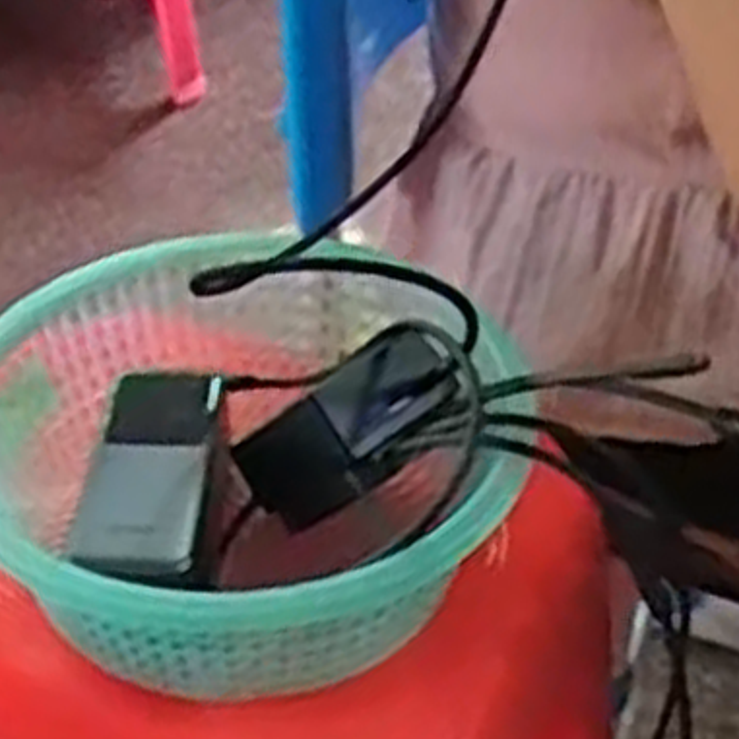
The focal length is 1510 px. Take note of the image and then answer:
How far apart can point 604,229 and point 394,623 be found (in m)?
0.258

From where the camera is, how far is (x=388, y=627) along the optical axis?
0.598 metres

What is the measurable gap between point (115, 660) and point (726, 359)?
33.4 cm

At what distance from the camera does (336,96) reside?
0.797 metres

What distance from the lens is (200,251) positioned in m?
0.711

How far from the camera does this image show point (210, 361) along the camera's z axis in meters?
0.739

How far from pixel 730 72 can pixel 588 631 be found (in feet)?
0.964

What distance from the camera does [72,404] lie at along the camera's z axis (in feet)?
2.294

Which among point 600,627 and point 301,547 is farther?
point 600,627

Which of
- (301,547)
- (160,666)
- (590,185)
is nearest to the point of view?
(160,666)

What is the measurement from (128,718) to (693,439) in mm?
316

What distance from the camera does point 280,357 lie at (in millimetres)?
749

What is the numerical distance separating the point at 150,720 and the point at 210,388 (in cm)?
16.5

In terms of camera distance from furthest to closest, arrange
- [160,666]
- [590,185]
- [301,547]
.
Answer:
[590,185] → [301,547] → [160,666]

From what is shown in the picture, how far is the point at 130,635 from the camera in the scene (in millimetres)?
568

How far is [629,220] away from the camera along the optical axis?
29.86 inches

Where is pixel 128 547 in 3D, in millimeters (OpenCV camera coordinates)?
(-101, 75, 629)

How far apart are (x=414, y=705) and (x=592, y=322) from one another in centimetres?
24.1

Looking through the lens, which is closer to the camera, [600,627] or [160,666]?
[160,666]

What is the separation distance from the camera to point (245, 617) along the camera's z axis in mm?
552

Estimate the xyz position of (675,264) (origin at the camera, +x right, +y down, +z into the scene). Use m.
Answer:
(0.147, -0.051, 0.751)

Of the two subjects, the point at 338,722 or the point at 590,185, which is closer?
the point at 338,722

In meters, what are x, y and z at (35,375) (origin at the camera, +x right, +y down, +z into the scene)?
(-0.150, 0.003, 0.668)
